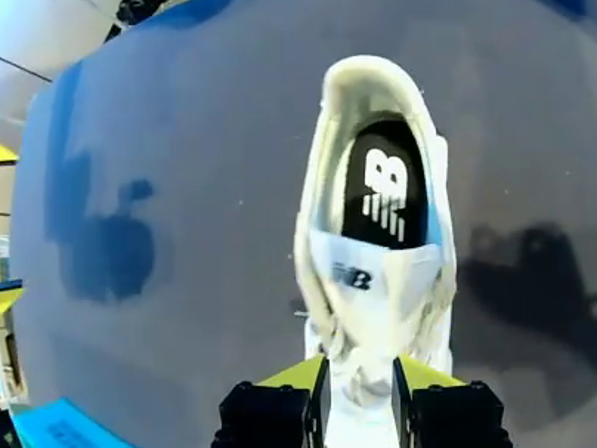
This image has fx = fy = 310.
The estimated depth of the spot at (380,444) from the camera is 164 millimetres.
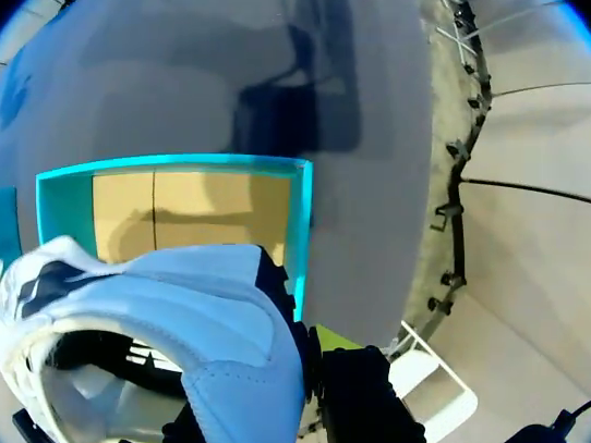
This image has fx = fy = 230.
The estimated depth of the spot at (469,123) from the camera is 1143 millimetres.
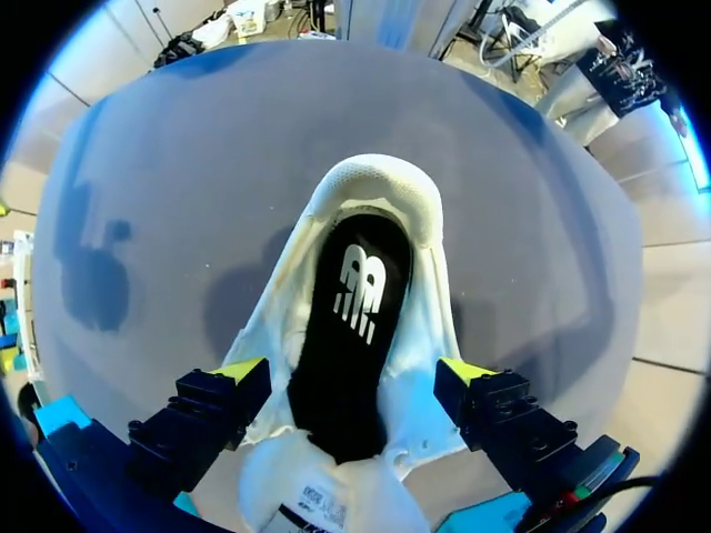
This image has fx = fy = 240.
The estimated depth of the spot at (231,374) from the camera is 75 millimetres.
